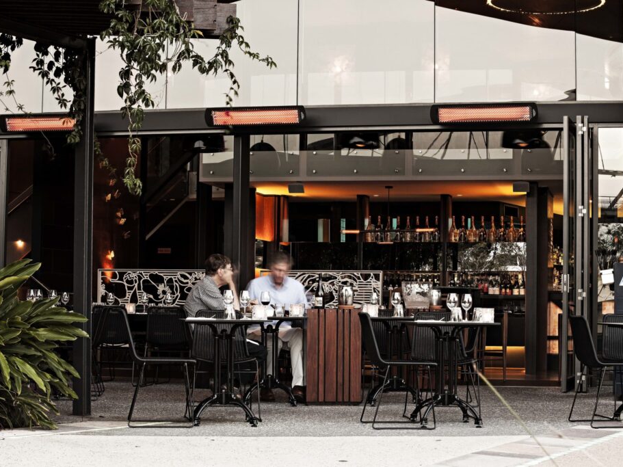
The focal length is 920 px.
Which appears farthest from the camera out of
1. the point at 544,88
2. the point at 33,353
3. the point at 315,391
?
the point at 544,88

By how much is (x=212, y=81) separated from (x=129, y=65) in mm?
4107

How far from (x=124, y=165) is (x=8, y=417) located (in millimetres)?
9997

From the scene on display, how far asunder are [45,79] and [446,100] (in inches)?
184

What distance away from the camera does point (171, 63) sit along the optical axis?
1012 centimetres

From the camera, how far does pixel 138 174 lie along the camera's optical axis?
16269mm

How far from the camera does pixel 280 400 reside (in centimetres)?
847

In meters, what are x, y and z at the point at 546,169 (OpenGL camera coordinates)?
(2.93, 0.80, -11.54)

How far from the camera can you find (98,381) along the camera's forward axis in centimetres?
897

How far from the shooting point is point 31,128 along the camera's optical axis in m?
10.3

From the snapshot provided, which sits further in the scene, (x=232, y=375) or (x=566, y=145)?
(x=566, y=145)

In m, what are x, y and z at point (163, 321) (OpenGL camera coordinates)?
(-1.43, -0.85, -8.95)

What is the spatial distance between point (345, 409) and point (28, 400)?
274cm

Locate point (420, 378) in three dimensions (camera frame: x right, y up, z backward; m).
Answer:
(1.10, -1.46, -9.31)

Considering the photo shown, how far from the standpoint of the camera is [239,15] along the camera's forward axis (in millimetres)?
10423

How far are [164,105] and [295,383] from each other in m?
3.66

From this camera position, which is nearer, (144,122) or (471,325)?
(471,325)

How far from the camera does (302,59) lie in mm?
10258

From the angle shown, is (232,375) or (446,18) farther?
(446,18)

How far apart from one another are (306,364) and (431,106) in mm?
3113

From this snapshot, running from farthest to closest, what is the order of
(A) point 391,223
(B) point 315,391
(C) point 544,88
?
(A) point 391,223, (C) point 544,88, (B) point 315,391

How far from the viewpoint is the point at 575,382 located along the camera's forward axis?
29.4 feet

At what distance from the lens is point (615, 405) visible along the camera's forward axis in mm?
7575
